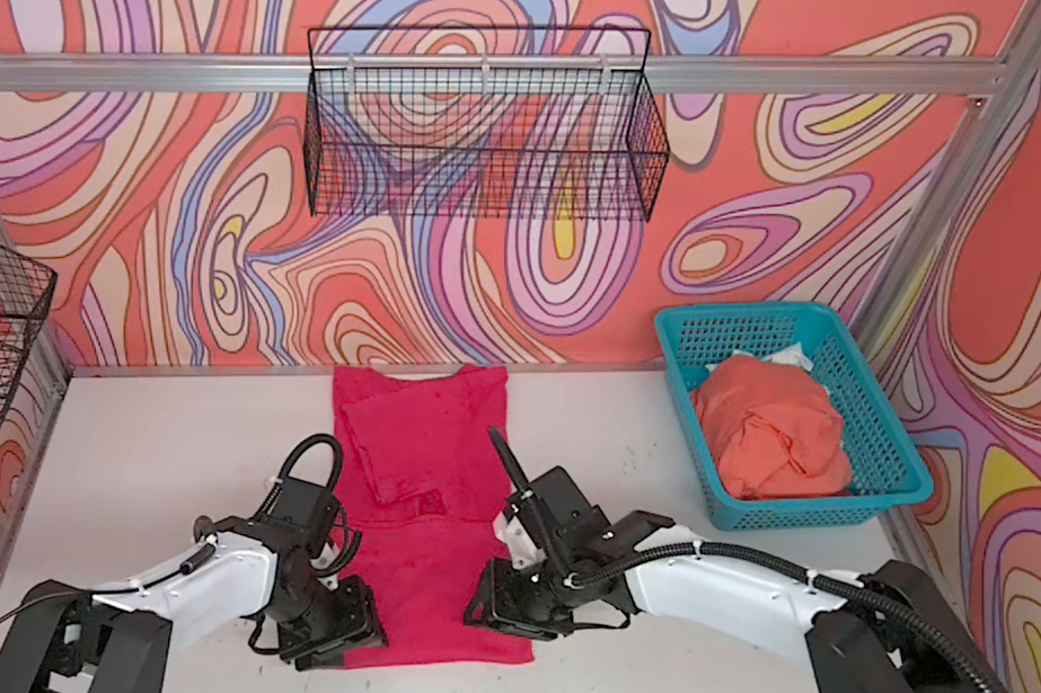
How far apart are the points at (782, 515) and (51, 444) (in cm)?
97.9
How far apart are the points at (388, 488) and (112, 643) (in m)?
0.615
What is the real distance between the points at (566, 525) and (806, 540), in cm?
45.4
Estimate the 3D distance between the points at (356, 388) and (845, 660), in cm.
83.1
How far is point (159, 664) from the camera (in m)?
0.504
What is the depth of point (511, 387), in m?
1.224
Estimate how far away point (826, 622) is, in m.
0.506
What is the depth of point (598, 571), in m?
0.688
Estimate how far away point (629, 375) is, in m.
1.247
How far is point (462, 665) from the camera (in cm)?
93.6
